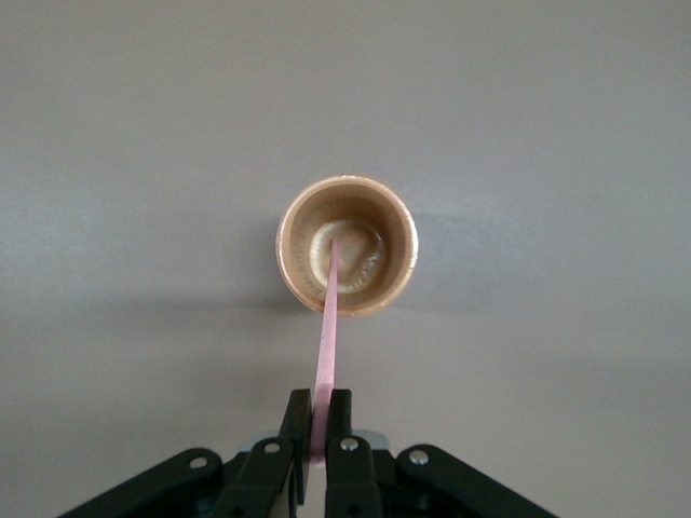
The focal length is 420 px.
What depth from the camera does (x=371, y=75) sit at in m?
0.358

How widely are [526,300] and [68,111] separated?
1.400ft

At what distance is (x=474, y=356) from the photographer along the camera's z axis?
35.3cm

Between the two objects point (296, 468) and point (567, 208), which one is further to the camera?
point (567, 208)

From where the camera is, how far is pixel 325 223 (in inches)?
11.35

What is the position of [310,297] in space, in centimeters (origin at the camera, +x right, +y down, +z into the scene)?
(-2.2, 2.1, 24.1)

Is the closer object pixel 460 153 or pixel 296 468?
pixel 296 468

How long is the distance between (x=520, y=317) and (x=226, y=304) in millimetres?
251

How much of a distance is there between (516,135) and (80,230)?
15.11 inches

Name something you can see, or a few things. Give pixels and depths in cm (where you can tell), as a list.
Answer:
- pale pink chopstick (327, 335)
- orange-brown cup (346, 246): 29.5 cm

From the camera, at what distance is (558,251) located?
35.4 centimetres

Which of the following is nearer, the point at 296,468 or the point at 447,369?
the point at 296,468

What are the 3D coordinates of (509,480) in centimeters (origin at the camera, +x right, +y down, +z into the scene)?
(13.6, 18.7, 35.1)

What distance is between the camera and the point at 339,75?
14.09 inches

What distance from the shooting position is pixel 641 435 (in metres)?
0.350

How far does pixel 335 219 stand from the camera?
0.288 m

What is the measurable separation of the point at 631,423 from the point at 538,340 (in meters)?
0.106

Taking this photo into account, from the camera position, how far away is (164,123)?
359mm
